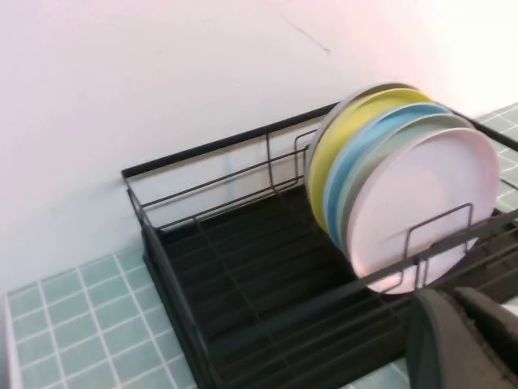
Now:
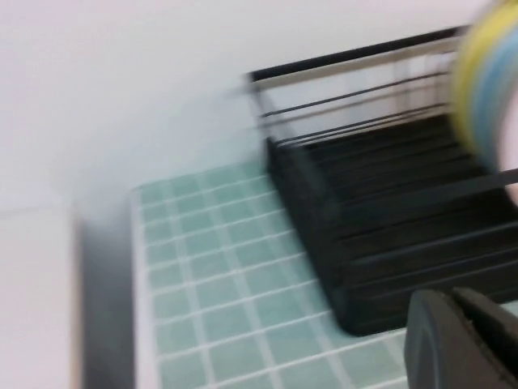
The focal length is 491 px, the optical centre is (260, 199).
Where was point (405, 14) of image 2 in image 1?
[264, 105]
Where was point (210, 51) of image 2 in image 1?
[75, 157]
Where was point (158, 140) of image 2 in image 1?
[27, 246]
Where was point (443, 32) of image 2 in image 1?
[299, 117]
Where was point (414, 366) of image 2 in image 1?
on the gripper
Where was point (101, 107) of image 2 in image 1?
out of view
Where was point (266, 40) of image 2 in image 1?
[134, 140]
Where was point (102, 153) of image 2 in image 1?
out of view
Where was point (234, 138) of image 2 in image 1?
[110, 231]
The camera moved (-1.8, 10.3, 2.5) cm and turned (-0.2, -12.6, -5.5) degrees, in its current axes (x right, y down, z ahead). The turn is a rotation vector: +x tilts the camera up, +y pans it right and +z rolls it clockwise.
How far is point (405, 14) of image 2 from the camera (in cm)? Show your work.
Match in image 1: (264, 105)
Lens distortion: small
Corrected for the turn = (264, 105) rotated by (0.2, 12.6, 5.5) degrees = (383, 107)
Disparity in y = 107 - 14 = 93 px
Pixels from centre = 107 - 199 = -92 px
Depth = (focal length * move down - pixels from centre * move ahead) / disparity = (491 * 10.3 - (-92) * 2.5) / 93 = (5057.3 - (-230)) / 93 = 5287.3 / 93 = 56.9 cm
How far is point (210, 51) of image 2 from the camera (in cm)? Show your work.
Match in image 1: (75, 157)
Lens distortion: small
Corrected for the turn = (75, 157) rotated by (0.2, 12.6, 5.5) degrees = (195, 146)
Disparity in y = 146 - 51 = 95 px
Pixels from centre = 146 - 199 = -53 px
Depth = (focal length * move down - pixels from centre * move ahead) / disparity = (491 * 10.3 - (-53) * 2.5) / 95 = (5057.3 - (-132.5)) / 95 = 5189.8 / 95 = 54.6 cm
